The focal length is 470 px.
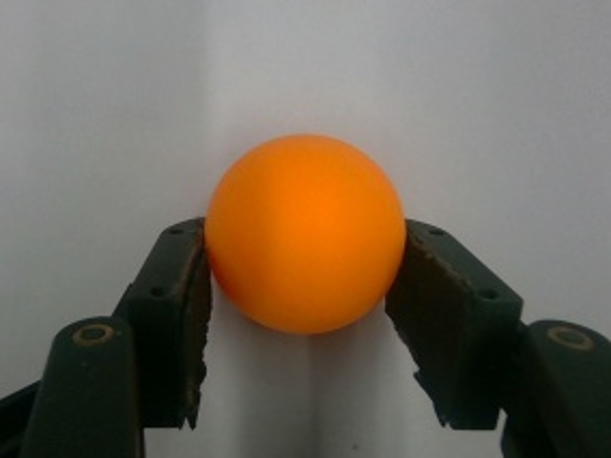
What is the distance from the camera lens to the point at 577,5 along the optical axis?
5.02 inches

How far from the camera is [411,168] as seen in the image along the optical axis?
124mm

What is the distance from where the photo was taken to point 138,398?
0.06 meters

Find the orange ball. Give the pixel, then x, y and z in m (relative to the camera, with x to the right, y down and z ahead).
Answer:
(304, 231), at (0.000, 0.000, 0.081)

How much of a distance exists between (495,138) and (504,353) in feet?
0.23

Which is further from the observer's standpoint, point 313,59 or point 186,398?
point 313,59

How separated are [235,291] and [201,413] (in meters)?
0.05

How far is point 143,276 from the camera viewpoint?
7.5cm

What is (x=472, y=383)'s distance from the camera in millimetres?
75

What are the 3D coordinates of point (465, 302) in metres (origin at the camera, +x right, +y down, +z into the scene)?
(0.024, 0.011, 0.073)

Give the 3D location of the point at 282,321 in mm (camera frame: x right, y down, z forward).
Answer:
(-4, 17, 86)

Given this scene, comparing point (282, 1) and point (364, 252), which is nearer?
point (364, 252)

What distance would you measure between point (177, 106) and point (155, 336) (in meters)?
0.07

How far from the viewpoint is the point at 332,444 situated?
0.12 m

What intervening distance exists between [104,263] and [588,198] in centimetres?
12.7

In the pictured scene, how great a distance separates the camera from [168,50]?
12.2 centimetres

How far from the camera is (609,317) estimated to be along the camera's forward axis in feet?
0.41
